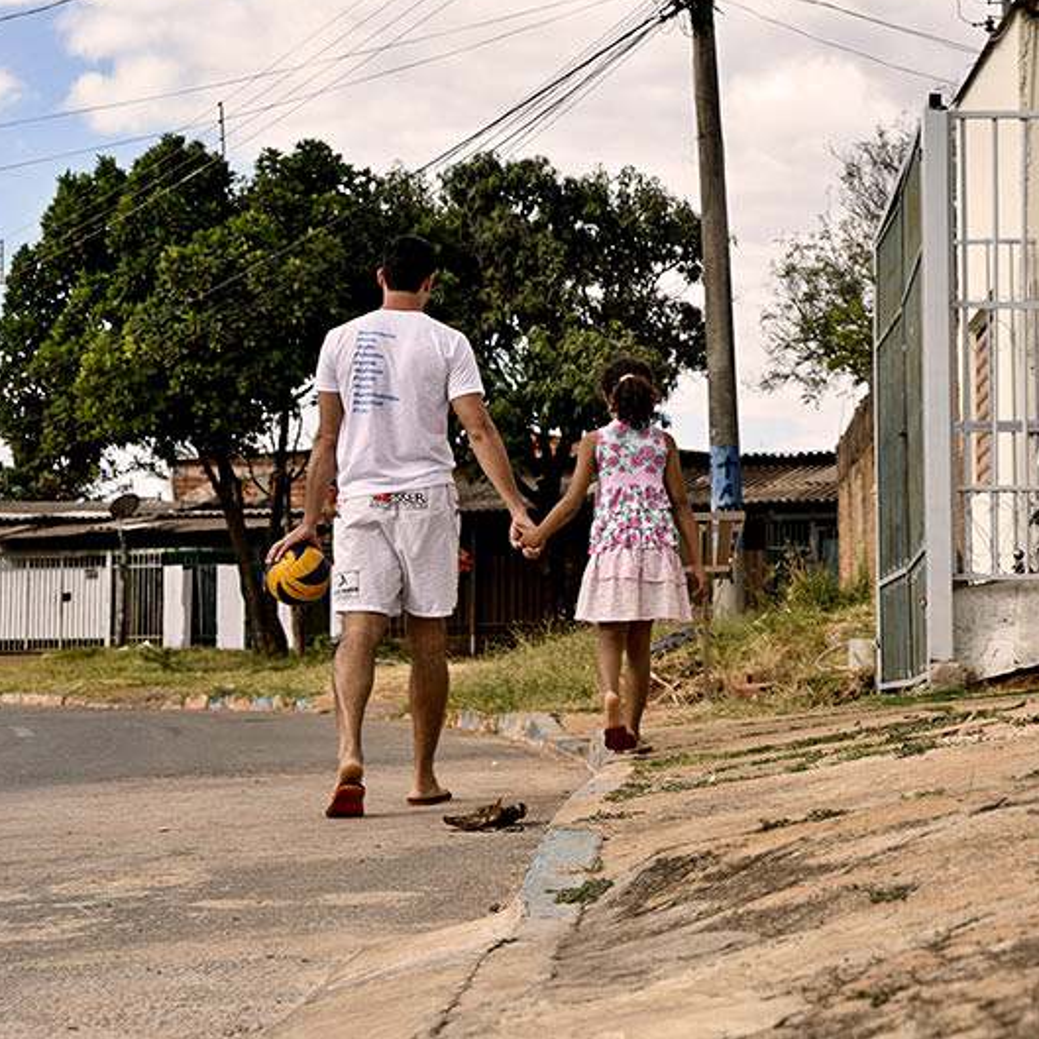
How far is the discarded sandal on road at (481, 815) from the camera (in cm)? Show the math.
Endpoints: (443, 822), (527, 811)
Physical size ≈ 27.2 cm
Apparent size = √((527 - 443)² + (822 - 811)²) = 85 px
Focal length ≈ 1840 px
Depth = focal length × physical size / apparent size = 1840 × 27.2 / 85 = 588.8 cm
